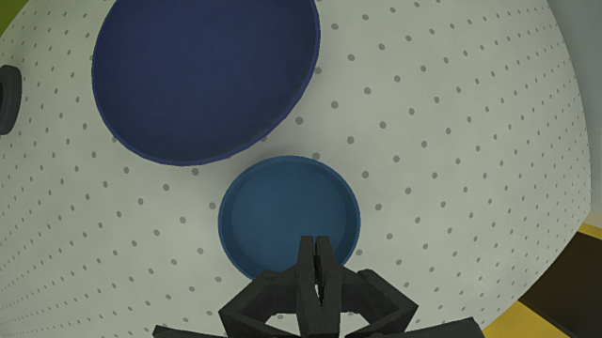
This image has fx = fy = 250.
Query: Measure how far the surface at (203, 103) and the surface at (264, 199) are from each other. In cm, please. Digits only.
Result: 9
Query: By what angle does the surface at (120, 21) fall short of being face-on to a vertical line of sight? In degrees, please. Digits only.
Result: 63
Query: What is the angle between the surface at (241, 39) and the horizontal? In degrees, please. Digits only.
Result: 0
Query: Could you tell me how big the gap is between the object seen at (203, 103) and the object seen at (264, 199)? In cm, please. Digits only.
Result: 2
